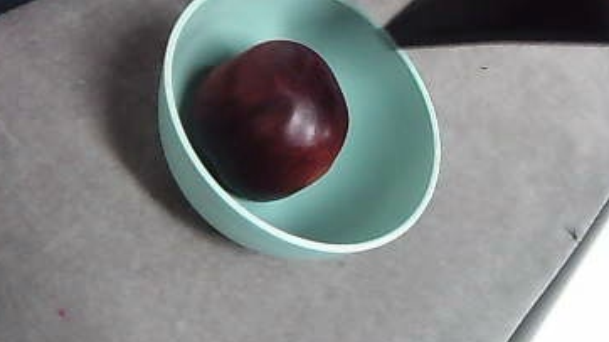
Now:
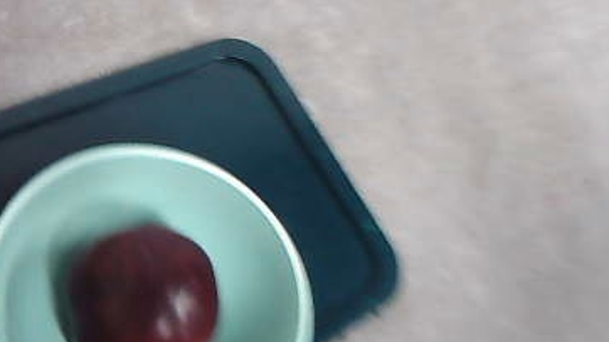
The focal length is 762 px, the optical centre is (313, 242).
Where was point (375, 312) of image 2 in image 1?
out of view
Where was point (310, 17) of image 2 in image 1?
out of view
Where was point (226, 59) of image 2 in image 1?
out of view
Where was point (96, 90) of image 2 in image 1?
out of view
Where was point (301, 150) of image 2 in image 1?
out of view
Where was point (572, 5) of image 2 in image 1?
out of view
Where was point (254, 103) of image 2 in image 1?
out of view
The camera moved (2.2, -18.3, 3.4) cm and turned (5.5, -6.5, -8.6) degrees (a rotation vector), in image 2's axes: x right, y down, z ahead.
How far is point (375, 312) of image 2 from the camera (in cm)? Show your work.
Match in image 1: out of view, so can't triangulate
Estimated depth ≈ 39.0 cm
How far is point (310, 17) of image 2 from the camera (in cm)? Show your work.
Match in image 1: out of view, so can't triangulate
Estimated depth ≈ 44.5 cm
